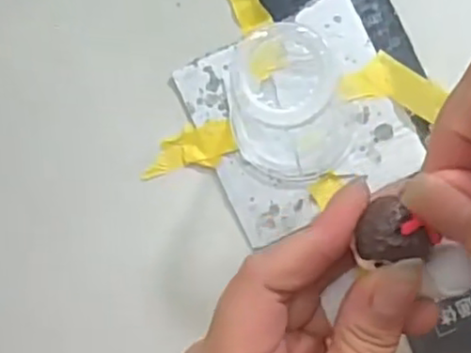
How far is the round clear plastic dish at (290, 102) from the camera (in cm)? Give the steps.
Opposite edges: (289, 21), (289, 182)
Physical size ≈ 6.7 cm
Size in the image = 182 - 21 = 161 px
Focal length ≈ 680 px
Depth = focal length · physical size / size in the image = 680 · 6.7 / 161 = 28.3 cm
